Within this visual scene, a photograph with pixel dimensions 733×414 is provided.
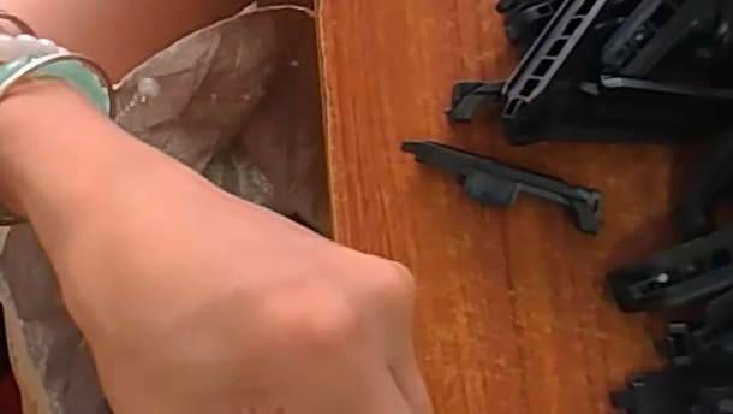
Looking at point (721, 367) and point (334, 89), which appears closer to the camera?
point (721, 367)

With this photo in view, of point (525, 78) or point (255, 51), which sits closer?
point (525, 78)

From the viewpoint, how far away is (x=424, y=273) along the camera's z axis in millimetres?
257

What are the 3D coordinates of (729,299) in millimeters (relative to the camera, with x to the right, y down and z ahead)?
(124, 31, 238)

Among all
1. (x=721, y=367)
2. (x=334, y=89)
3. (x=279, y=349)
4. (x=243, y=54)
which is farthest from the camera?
(x=243, y=54)

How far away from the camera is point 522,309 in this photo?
25.5 centimetres

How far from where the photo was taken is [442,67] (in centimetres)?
27.9

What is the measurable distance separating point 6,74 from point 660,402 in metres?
0.231

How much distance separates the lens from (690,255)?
0.797 feet

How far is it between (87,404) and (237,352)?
254 millimetres

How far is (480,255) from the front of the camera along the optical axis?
0.260m

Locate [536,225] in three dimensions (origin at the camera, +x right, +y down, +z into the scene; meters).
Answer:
(0.064, 0.007, 0.262)

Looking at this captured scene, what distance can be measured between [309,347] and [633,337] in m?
0.164

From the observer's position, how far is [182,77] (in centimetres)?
30.5

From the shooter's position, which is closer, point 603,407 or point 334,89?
point 603,407

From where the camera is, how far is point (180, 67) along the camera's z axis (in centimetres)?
30.4

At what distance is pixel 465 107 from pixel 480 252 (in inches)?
2.13

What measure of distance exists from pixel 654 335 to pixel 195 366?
0.180 m

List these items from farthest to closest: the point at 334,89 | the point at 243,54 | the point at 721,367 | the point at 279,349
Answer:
the point at 243,54 → the point at 334,89 → the point at 721,367 → the point at 279,349

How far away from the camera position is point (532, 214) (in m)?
0.263

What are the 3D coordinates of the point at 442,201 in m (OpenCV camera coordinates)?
(0.029, -0.002, 0.264)

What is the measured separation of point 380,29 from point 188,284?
17.0 centimetres

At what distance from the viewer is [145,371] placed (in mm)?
145
